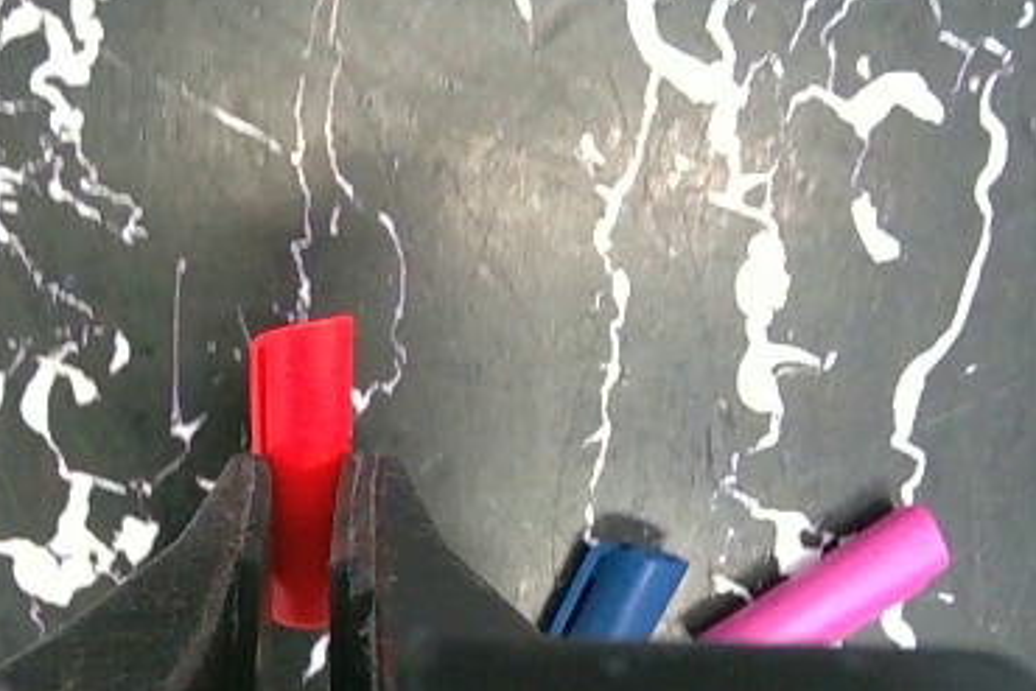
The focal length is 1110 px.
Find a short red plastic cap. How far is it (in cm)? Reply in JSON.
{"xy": [303, 362], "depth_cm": 15.0}
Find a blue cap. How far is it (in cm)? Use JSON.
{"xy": [620, 591], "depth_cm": 17.3}
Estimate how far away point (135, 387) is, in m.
0.177
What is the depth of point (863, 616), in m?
0.175
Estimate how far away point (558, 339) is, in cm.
17.7
